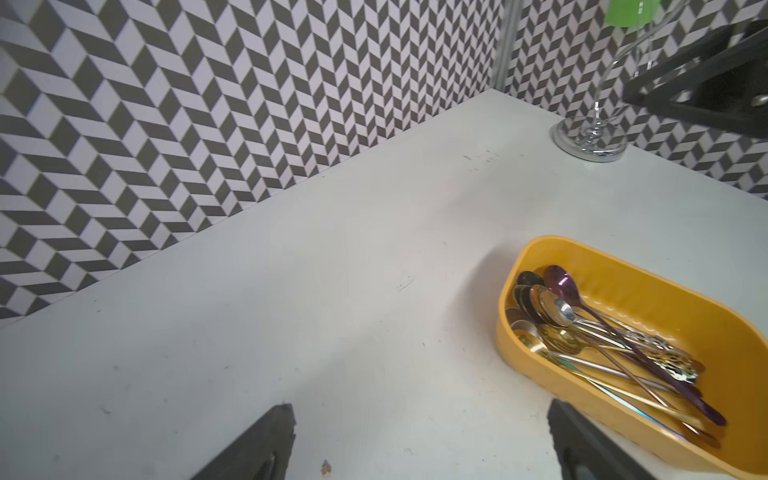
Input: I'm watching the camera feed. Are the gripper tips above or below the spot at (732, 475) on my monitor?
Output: Above.
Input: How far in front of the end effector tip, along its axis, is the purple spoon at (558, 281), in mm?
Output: Approx. 220 mm.
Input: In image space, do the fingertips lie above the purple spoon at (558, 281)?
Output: No.
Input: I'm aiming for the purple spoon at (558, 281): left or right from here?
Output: Right.
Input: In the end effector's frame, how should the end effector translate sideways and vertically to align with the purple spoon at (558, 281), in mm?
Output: 194 mm to the right, then 90 mm down.
